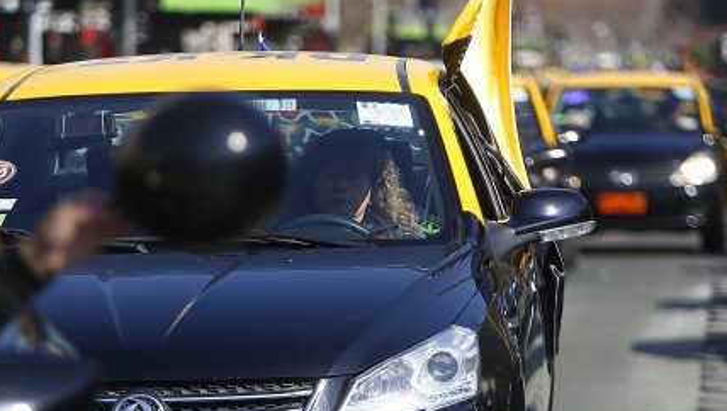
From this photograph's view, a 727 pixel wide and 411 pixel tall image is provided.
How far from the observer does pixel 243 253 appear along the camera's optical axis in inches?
315

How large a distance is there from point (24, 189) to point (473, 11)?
3186 millimetres

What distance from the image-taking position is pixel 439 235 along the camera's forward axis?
26.9ft

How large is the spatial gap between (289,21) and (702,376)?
2972 cm

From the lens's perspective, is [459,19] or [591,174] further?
[591,174]

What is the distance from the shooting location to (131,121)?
28.4 feet

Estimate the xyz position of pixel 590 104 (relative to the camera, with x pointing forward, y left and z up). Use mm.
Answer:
(28782, -2108, 940)

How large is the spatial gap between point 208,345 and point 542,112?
587 inches

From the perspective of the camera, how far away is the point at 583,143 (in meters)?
27.1

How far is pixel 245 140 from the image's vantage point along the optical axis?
389 cm

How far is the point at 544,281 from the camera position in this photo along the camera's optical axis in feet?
31.4

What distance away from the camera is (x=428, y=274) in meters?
7.67

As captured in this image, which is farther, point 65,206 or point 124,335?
point 124,335

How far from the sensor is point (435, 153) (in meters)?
8.47

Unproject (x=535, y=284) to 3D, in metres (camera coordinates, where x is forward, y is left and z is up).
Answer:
(9.03, -0.50, -0.23)

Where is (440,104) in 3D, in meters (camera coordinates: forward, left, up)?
(8.76, -0.22, 0.29)

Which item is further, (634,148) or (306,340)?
(634,148)

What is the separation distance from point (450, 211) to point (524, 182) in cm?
267

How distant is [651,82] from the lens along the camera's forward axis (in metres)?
28.1

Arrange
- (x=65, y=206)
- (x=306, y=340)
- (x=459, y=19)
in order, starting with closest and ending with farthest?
(x=65, y=206) < (x=306, y=340) < (x=459, y=19)

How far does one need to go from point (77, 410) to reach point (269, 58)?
5.37 meters

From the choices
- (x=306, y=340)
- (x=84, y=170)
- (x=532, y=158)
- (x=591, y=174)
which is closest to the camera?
(x=306, y=340)

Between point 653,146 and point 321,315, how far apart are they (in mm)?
19876
